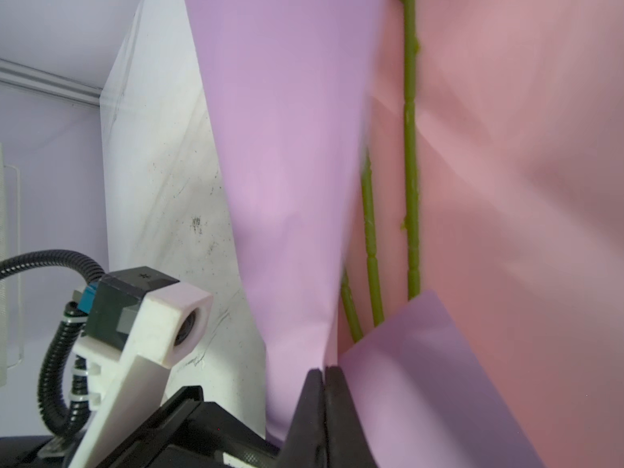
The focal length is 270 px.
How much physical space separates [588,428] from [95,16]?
2.122ft

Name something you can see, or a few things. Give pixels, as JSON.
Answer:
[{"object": "lilac paper", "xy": [288, 181]}]

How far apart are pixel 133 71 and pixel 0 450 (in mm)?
429

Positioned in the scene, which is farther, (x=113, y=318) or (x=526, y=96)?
(x=113, y=318)

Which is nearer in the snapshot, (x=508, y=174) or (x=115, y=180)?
(x=508, y=174)

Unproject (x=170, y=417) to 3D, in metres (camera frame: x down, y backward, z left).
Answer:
(0.097, -0.159, 0.080)

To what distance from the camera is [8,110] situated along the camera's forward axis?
51.3cm

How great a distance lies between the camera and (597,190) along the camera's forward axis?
0.077 metres

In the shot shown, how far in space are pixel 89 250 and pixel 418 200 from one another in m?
0.681

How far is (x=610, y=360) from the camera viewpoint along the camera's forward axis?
7.8cm

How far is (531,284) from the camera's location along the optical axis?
3.53 inches

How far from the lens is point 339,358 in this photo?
0.458 ft

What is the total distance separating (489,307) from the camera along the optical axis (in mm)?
99

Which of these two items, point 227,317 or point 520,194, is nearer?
point 520,194

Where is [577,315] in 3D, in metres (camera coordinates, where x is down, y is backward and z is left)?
(0.024, -0.082, -0.083)

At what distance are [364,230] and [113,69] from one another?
1.928 ft

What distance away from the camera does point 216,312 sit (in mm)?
247

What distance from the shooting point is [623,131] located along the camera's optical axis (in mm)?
72
